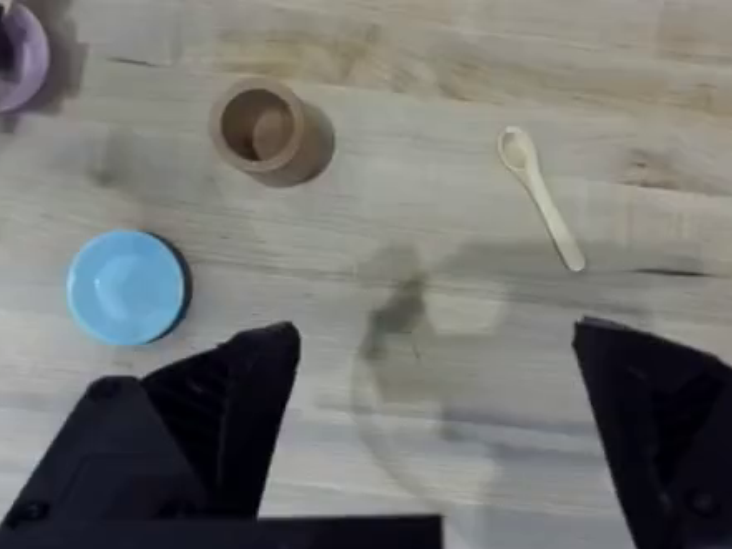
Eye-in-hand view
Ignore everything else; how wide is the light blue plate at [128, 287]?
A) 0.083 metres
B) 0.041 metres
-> A
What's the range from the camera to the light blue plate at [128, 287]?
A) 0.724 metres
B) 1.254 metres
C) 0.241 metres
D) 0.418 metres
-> D
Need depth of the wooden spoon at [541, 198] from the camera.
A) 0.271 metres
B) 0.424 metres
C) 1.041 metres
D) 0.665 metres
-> B
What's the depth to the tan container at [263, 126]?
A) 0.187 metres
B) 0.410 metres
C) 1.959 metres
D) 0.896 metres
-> B
